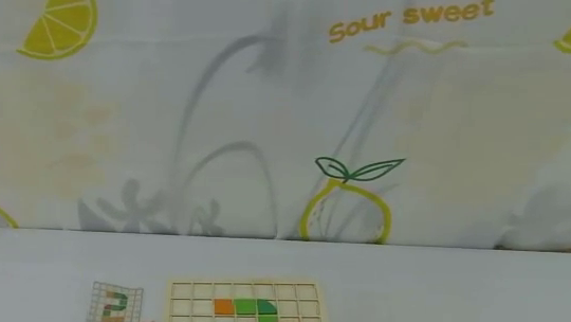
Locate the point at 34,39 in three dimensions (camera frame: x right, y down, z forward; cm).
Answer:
(-28.0, -15.2, 53.8)

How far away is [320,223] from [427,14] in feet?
1.131

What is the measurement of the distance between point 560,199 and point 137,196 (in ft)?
1.883

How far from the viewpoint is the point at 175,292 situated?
2.197ft

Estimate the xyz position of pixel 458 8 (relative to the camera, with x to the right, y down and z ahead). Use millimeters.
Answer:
(165, -162, 546)

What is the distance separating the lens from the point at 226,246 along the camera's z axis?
756 millimetres

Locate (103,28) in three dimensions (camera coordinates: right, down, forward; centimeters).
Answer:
(-20.3, -16.3, 54.8)

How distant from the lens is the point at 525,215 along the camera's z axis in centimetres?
74.8

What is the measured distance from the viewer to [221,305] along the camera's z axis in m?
0.654

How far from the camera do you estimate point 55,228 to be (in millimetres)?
728

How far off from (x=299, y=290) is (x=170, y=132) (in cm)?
29.7

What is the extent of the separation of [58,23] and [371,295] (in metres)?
0.545

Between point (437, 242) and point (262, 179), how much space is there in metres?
0.289

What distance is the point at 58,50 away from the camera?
1.820ft

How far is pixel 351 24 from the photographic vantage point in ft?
1.870

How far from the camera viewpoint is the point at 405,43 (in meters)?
0.582

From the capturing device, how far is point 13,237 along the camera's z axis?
2.343ft

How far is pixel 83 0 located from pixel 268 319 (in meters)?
0.474
